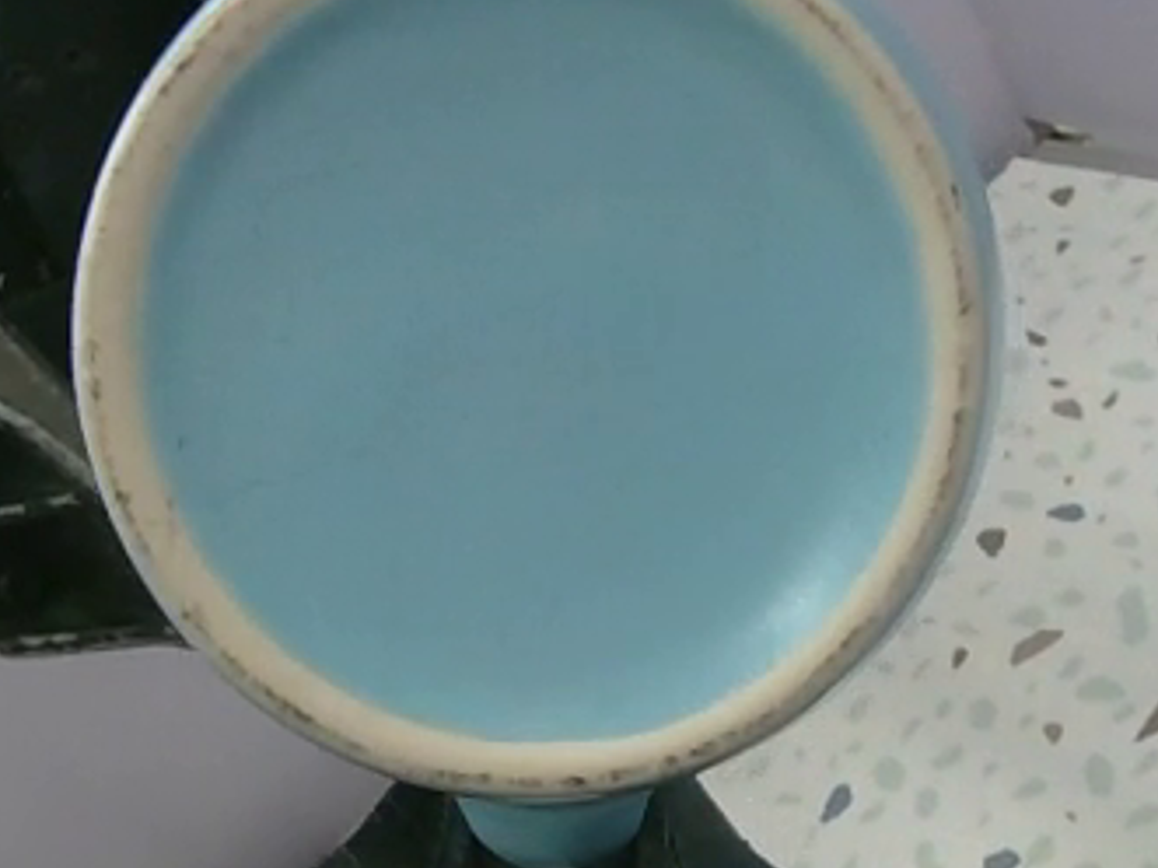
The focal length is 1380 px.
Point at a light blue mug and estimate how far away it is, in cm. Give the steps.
Pixel: (537, 278)
Edge pixels: (211, 654), (864, 1)
Size in the image = √((864 − 211)² + (654 − 1)²) = 923 px
Physical size ≈ 5.6 cm
Depth = focal length × physical size / size in the image = 1380 × 5.6 / 923 = 8.4 cm
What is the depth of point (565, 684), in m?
0.09
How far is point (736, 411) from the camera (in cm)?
8.6
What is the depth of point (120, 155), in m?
0.08
